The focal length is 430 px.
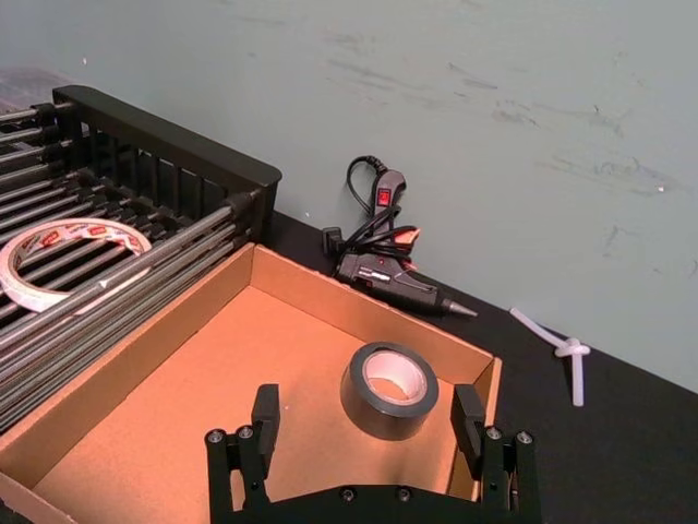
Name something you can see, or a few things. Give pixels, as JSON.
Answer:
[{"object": "silver tape", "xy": [390, 390]}]

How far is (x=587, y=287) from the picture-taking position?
0.36 meters

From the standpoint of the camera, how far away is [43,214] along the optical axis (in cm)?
34.4

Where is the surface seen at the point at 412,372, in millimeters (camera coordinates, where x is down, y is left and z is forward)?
(69, -40, 285)

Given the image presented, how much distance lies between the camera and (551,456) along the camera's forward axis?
0.28 meters

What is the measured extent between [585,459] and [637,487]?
0.04 meters

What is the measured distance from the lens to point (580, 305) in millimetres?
368

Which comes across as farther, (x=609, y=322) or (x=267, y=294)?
(x=609, y=322)

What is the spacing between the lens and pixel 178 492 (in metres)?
0.21

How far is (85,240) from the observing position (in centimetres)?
32.9

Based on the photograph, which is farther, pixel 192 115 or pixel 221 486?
pixel 192 115

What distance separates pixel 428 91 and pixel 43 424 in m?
0.32

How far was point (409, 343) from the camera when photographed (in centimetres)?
31.0

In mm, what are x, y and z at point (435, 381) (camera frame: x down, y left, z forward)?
(72, -53, 274)

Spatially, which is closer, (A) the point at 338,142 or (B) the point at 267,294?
(B) the point at 267,294

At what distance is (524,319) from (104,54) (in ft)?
1.65

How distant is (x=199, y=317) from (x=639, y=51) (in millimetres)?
334

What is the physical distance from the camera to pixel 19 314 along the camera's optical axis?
0.27m
